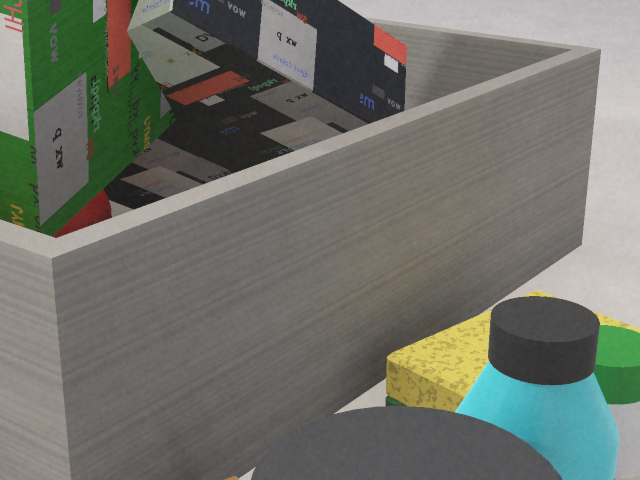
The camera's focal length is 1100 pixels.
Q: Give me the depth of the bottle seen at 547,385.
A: I'd say 30.0 centimeters.
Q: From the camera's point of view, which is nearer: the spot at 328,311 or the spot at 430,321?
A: It looks like the spot at 328,311 is nearer.
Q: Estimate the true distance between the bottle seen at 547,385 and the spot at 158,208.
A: Approximately 14.6 centimeters.
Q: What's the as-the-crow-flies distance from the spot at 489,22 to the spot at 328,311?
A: Looks like 99.2 centimeters.
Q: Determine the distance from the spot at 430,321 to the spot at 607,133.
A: Roughly 43.2 centimeters in a straight line.
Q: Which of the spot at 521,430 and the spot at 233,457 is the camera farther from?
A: The spot at 233,457 is further away.
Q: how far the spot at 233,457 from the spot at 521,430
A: Close to 15.8 centimeters.
